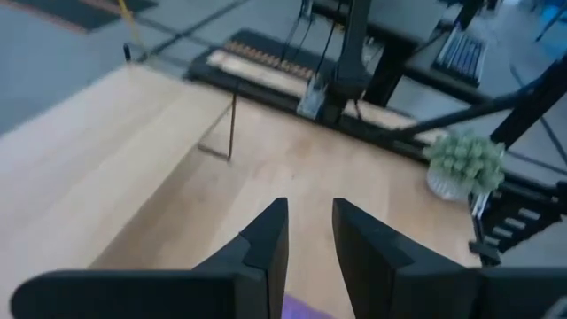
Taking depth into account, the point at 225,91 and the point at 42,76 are 186 centimetres apart.
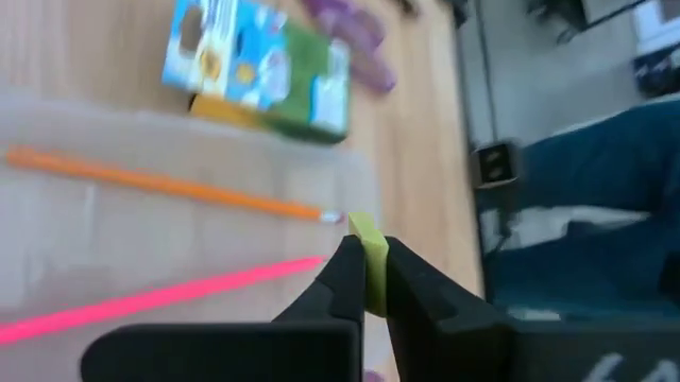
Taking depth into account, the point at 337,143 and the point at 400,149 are 9 centimetres apart.
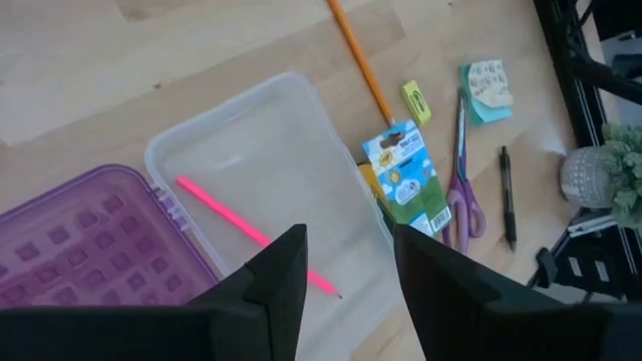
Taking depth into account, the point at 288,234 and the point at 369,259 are 23 centimetres apart.
